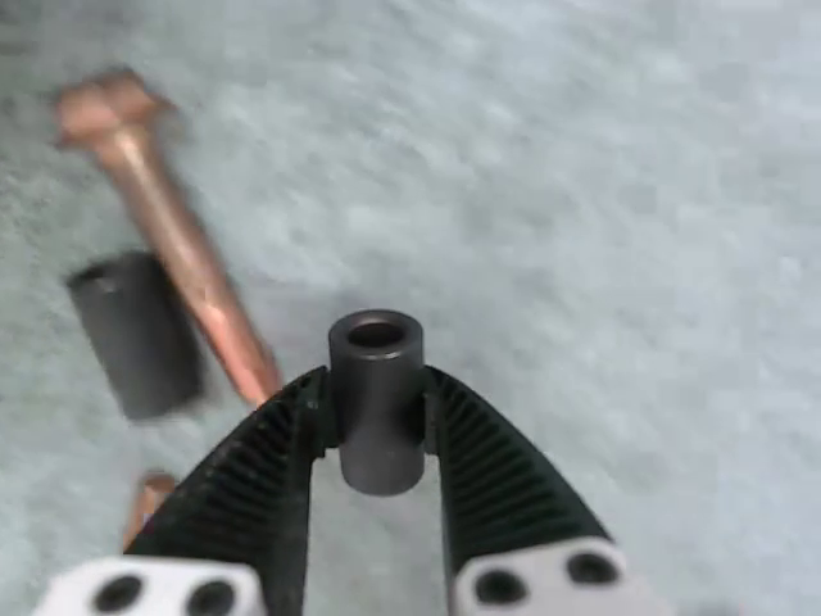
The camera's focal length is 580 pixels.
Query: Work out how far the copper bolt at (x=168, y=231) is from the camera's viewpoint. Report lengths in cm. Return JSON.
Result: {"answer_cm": 11.7}
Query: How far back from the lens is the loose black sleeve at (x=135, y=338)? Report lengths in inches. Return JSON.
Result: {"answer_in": 4.8}
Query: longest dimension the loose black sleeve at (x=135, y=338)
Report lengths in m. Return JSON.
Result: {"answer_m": 0.037}
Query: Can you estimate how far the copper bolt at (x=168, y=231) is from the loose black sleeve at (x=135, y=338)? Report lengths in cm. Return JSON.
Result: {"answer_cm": 2.3}
